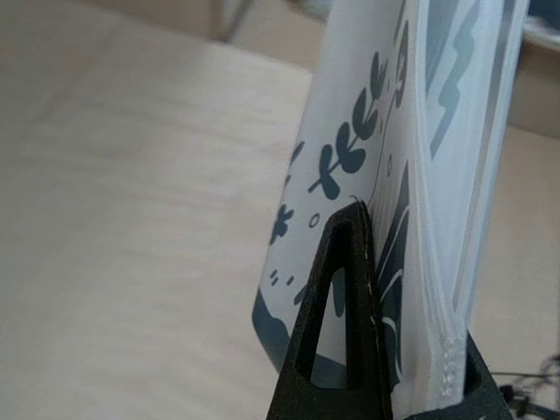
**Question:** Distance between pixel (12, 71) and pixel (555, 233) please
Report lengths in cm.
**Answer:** 139 centimeters.

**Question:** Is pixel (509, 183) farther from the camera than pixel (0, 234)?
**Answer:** Yes.

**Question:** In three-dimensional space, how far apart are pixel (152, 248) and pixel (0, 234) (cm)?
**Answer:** 8 centimeters.

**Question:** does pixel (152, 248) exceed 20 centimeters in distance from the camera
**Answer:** Yes.

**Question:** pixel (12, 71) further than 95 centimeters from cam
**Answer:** No.

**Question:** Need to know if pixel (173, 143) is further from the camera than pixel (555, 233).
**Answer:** No.

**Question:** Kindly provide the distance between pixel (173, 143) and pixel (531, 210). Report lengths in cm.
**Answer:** 134 centimeters.

